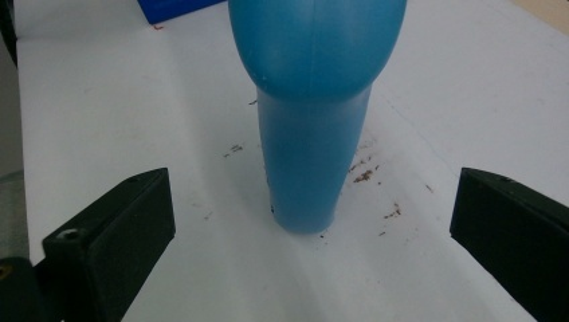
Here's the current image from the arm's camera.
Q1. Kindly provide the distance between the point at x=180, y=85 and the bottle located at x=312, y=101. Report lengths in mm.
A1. 229

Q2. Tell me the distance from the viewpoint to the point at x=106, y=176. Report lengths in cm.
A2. 23.2

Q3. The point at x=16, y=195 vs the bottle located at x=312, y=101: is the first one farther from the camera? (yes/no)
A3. yes

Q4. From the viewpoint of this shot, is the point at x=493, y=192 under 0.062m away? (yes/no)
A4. no

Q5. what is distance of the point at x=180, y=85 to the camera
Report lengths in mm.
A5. 276

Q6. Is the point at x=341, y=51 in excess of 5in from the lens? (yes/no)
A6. no

